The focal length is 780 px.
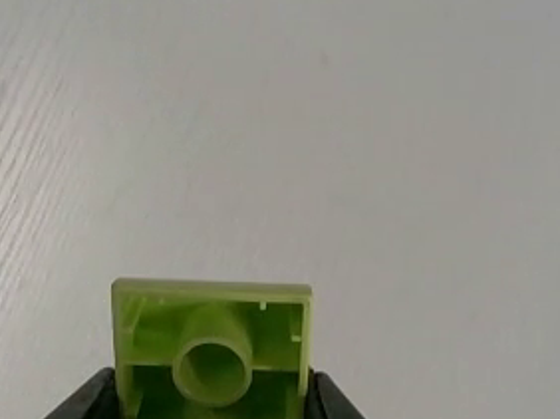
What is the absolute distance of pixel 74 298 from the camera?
29.7 cm

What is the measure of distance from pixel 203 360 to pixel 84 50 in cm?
19.7

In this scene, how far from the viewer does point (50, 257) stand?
0.955ft

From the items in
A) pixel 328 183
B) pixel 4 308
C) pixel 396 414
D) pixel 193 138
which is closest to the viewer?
pixel 4 308

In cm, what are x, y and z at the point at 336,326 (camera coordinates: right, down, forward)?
(2.7, 5.6, 36.9)

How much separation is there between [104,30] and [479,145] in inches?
8.23

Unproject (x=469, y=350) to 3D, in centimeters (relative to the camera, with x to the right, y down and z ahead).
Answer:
(10.3, 7.7, 42.2)

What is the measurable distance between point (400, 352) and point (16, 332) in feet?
0.640

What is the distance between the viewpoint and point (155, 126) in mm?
314

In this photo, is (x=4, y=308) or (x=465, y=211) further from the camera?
(x=465, y=211)

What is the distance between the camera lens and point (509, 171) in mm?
431

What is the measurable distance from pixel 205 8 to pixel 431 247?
0.546ft

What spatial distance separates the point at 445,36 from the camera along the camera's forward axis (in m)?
0.399

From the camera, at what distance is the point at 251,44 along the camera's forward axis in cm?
33.6

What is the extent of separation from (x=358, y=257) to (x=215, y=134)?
96 millimetres

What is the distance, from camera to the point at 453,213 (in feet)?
1.343

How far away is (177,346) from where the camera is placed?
127mm

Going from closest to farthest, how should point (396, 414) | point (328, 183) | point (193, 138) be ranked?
1. point (193, 138)
2. point (328, 183)
3. point (396, 414)

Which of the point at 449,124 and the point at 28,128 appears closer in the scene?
the point at 28,128

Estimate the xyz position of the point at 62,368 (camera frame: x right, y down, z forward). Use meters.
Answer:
(-0.085, 0.062, 0.295)

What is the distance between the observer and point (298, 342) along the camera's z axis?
130 millimetres

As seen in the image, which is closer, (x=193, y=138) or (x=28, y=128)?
(x=28, y=128)

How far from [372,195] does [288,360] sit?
254 millimetres
